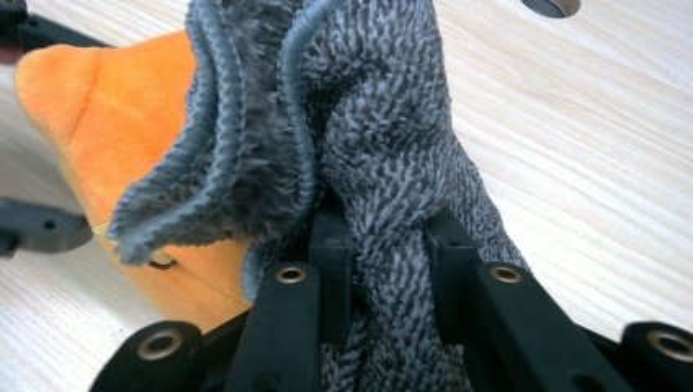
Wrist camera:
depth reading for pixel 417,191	79 millimeters
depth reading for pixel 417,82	77 millimeters
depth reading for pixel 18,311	165 millimeters
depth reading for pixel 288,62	78 millimeters
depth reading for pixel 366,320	80 millimeters
